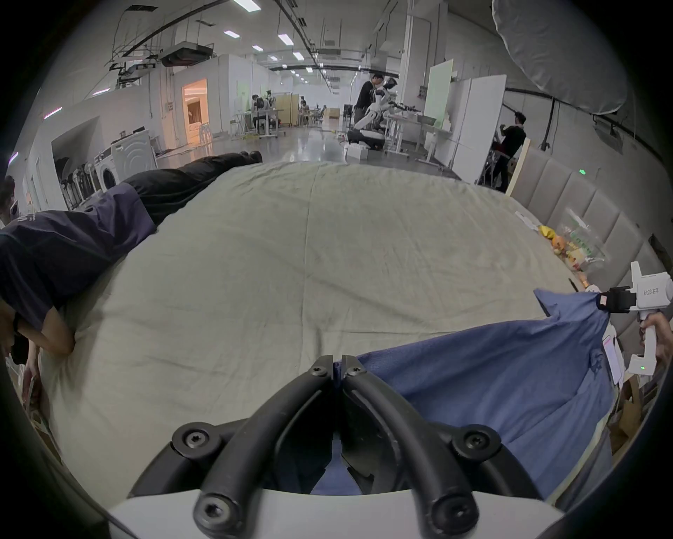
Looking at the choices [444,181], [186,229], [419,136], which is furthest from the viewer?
[419,136]

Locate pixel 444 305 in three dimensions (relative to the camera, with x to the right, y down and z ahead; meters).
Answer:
(0.165, 0.053, 0.276)

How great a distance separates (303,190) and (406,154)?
138.86 inches

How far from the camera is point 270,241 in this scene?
35.4 centimetres

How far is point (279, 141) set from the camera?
12.341 ft

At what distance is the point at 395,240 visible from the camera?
0.383m

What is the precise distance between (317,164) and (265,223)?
0.485 metres

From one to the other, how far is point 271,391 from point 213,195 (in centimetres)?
58.2

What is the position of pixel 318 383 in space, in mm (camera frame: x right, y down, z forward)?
(-8, 51, 80)

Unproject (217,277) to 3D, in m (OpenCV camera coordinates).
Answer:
(-0.191, 0.011, 0.284)

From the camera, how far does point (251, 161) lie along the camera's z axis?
0.938m

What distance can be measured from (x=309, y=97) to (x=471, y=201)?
22.428 feet

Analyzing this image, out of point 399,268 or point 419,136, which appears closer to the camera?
point 399,268

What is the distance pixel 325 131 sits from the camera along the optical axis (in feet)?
15.510

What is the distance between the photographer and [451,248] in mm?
386

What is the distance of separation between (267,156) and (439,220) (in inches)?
129.37

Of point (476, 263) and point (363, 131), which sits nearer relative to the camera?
point (476, 263)

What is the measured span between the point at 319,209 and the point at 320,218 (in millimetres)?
41

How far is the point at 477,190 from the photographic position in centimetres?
75.4

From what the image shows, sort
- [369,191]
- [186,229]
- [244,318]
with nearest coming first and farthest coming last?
[244,318] < [186,229] < [369,191]

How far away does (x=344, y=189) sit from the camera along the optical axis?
552 millimetres

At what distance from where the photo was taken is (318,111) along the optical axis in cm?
510.1

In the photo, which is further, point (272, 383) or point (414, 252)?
point (414, 252)
